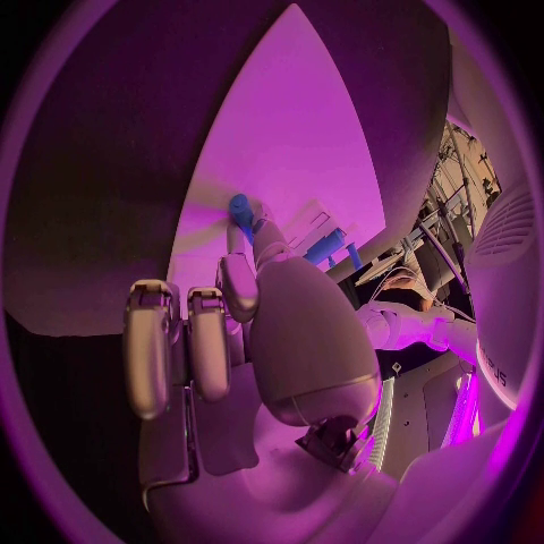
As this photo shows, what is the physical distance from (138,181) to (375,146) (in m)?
0.193

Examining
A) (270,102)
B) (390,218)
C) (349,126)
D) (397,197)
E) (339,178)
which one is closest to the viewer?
(270,102)

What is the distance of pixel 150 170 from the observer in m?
0.067

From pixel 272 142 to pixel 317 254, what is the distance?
130mm

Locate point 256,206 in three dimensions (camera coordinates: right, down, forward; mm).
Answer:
(-10, -43, 123)

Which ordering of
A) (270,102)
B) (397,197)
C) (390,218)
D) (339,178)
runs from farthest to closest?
1. (390,218)
2. (397,197)
3. (339,178)
4. (270,102)

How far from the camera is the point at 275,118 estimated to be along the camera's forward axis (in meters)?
0.070

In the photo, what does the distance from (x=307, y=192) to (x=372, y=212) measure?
0.160 metres

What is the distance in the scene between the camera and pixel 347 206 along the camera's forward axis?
17.3cm

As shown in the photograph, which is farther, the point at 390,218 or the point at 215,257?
the point at 390,218

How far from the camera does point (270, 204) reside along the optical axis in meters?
0.127

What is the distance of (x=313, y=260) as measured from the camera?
0.633 ft

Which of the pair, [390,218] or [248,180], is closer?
[248,180]

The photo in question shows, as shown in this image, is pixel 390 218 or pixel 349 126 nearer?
pixel 349 126

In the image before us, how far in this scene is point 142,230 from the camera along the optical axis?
0.094m

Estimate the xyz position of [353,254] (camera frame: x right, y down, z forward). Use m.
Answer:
(0.161, -0.026, 0.265)

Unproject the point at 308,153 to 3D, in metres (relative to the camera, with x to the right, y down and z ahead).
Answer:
(0.029, -0.069, 0.097)

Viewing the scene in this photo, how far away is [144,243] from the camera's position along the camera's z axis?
0.104 m

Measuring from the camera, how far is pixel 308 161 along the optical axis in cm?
10.3

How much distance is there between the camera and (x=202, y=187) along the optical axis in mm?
89

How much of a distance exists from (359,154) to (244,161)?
0.106 metres

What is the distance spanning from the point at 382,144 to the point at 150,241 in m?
0.227

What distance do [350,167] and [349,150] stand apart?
0.019 metres
